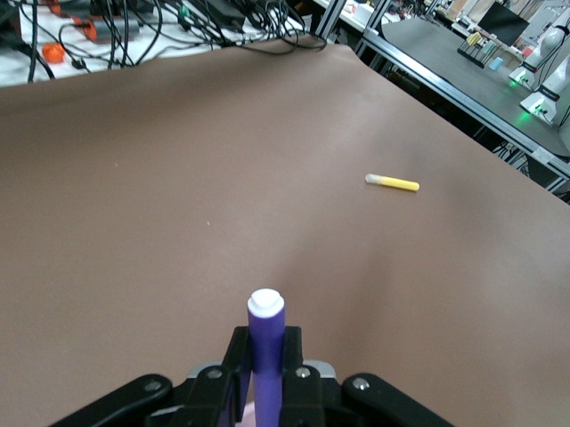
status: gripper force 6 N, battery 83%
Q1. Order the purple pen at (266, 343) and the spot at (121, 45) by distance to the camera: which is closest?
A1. The purple pen at (266, 343)

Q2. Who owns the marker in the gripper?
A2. Can't tell from the photo.

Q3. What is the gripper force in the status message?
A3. 6 N

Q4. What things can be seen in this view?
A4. A black gripper holding a purple marker with a white end, a small yellow and white stick-shaped object on a brown tabletop, tangled black cables, a monitor, and white robot arms in the background.

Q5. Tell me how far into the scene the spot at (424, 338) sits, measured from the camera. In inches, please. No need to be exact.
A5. 18 inches

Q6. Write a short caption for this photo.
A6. Robot gripper at work over a table

